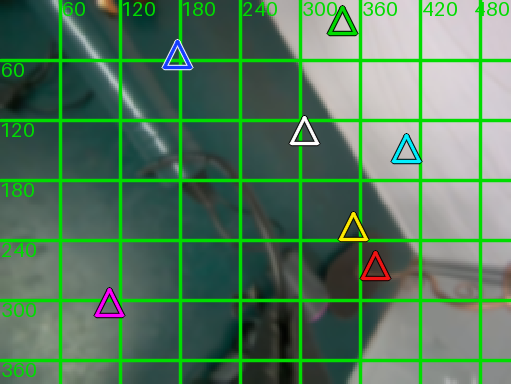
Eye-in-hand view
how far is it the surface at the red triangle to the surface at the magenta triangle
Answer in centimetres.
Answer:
54.2cm
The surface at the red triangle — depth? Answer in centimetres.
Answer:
51.2cm
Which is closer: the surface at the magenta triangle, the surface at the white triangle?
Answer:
the surface at the magenta triangle
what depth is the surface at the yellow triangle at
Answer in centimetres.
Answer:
52.8cm
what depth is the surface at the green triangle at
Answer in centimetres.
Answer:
42.7cm
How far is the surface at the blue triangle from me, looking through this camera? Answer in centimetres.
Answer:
44.3cm
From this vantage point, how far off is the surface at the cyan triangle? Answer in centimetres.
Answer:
45.8cm
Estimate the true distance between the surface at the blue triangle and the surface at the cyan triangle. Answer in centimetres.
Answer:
52.6cm
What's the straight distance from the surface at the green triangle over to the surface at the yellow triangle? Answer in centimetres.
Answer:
43.7cm
